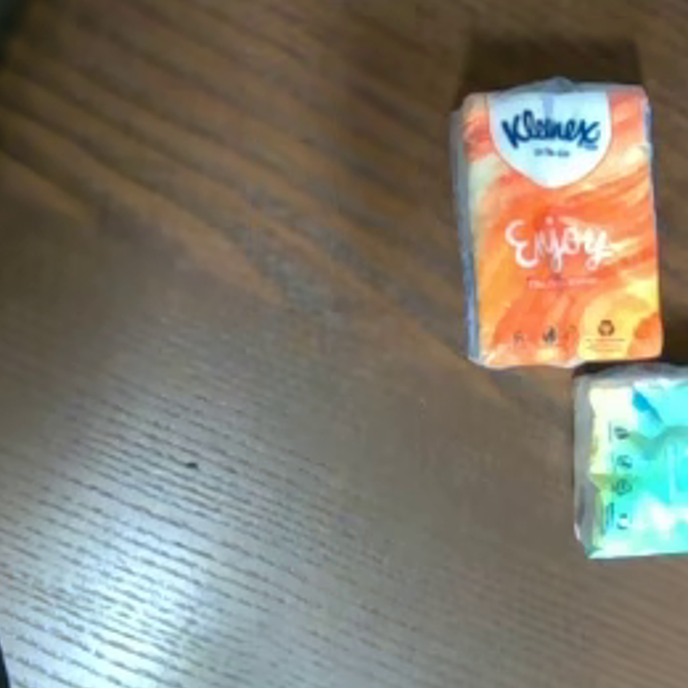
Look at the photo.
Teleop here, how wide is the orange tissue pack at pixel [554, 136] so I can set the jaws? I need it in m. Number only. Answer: 0.054
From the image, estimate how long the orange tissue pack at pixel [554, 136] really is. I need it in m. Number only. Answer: 0.076
